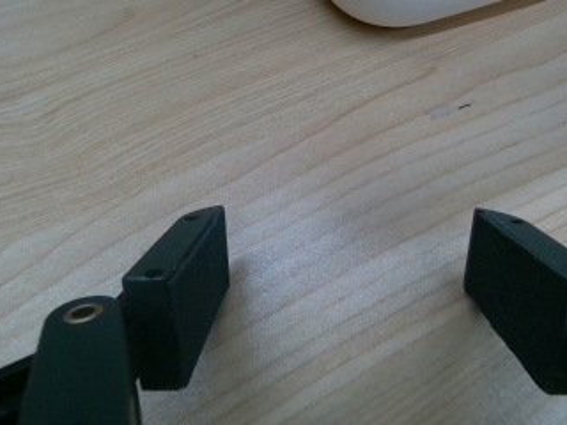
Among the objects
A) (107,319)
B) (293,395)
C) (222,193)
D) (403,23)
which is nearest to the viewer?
(107,319)

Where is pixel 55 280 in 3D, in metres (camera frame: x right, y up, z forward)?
(-0.063, -0.019, 0.111)

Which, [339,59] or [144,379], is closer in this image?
[144,379]

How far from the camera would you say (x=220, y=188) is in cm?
12.3

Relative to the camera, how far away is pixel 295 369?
0.313ft

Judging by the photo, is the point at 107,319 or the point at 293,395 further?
the point at 293,395

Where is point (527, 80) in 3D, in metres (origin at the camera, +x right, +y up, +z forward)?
(0.093, 0.051, 0.140)

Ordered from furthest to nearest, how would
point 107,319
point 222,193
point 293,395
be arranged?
point 222,193, point 293,395, point 107,319

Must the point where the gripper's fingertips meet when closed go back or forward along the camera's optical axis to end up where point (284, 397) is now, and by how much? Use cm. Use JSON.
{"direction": "back", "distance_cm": 2.0}

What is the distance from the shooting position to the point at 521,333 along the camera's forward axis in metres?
0.07

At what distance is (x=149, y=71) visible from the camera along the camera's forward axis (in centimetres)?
15.1

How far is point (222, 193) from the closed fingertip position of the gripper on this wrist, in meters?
0.04

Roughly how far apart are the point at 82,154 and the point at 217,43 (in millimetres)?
68

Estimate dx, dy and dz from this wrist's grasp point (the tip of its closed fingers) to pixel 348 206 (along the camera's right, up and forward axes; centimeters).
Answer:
(0.2, 0.9, 0.5)

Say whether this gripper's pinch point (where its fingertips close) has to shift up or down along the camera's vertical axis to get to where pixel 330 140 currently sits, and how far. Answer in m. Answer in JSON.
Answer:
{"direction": "up", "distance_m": 0.032}

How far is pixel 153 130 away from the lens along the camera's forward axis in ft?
0.45

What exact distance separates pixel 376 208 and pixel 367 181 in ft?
0.03

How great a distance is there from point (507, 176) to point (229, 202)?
9.0cm

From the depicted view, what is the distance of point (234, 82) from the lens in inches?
5.76

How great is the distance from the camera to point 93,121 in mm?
140

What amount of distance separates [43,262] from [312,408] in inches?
3.34

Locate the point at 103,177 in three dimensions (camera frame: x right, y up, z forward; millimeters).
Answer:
(-57, 11, 128)

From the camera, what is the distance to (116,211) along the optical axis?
0.12 metres

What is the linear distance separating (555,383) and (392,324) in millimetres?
42

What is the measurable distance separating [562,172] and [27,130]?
0.596 ft

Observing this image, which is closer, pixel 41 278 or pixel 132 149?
pixel 41 278

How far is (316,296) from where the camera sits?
0.341 feet
